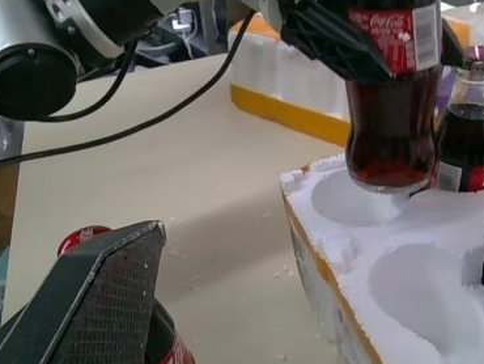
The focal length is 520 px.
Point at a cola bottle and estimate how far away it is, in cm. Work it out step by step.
Position in the image: (472, 166)
Endpoints: (470, 47), (470, 190)
Size in pixels = 190 − 47 = 143 px
Actual size ≈ 9.7 cm
Distance from the camera = focal length × actual size / size in pixels = 520 × 9.7 / 143 = 35.3 cm
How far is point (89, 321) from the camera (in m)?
0.067
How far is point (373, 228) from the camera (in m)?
0.340
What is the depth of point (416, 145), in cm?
31.4
